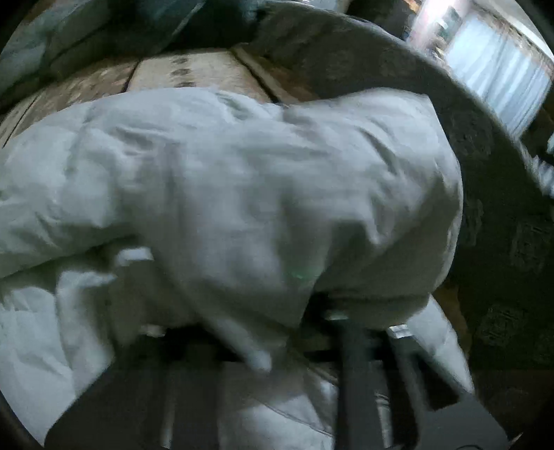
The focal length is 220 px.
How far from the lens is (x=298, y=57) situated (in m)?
0.403

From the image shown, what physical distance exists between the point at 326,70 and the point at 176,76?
1.093ft

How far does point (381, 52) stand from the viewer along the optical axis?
253mm

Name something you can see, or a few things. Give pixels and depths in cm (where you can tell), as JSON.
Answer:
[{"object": "white padded garment", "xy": [220, 194]}, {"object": "beige sofa seat", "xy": [192, 73], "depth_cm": 38.5}]

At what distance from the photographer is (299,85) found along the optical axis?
1.289ft

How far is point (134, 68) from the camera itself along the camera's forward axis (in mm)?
372

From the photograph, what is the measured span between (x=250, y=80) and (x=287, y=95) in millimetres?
104

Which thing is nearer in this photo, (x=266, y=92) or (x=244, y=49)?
(x=266, y=92)

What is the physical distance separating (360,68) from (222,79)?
0.285 m

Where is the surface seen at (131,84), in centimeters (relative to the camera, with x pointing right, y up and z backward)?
(-32.0, 31.0, -32.1)

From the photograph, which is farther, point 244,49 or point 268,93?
point 244,49

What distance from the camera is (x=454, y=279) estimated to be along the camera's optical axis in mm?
210

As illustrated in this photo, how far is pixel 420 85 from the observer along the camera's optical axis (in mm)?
219

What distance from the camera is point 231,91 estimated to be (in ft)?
1.165

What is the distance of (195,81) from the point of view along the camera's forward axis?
14.26 inches

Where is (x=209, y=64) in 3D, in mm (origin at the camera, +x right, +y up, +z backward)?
(-174, 417, -429)

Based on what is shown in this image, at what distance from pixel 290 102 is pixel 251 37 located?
0.465m

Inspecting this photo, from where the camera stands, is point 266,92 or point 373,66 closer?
point 373,66
